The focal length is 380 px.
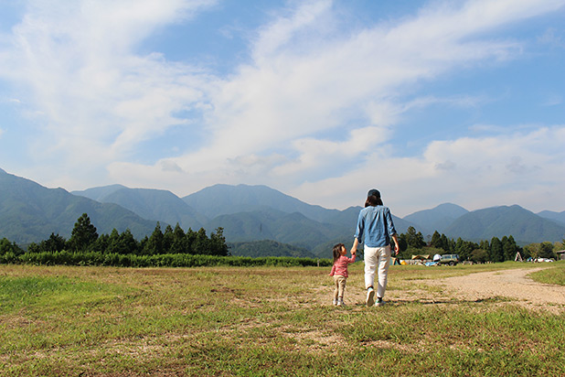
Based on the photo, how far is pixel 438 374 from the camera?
3.81m

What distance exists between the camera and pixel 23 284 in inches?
470

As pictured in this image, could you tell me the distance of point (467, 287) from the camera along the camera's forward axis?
1067 centimetres

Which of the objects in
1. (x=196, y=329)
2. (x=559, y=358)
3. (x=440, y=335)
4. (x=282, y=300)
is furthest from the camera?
(x=282, y=300)

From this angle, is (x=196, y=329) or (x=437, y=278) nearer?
(x=196, y=329)

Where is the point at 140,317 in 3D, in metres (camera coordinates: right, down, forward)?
(-2.71, 2.45, 7.20)

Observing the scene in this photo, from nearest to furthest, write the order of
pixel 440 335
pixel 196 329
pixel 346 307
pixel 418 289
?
pixel 440 335 → pixel 196 329 → pixel 346 307 → pixel 418 289

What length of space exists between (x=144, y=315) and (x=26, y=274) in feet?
40.4

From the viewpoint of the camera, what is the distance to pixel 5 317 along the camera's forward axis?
7.68 metres

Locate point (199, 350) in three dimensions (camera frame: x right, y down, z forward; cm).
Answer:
(-105, 206, 481)

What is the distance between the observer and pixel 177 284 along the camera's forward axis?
13.2m

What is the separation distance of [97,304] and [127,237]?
188ft

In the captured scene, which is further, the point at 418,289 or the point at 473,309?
the point at 418,289

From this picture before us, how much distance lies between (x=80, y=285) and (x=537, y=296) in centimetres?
1256

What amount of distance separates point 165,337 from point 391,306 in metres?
4.34

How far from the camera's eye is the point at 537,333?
474 cm

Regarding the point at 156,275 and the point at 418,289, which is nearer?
the point at 418,289

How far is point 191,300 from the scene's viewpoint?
9039mm

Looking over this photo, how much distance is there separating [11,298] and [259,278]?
8804mm

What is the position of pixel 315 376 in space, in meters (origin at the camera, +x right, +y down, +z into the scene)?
(0.34, 1.93, 3.89)

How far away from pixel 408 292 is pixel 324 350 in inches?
243

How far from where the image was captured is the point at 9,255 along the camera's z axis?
32500 millimetres

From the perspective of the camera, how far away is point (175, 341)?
17.4ft
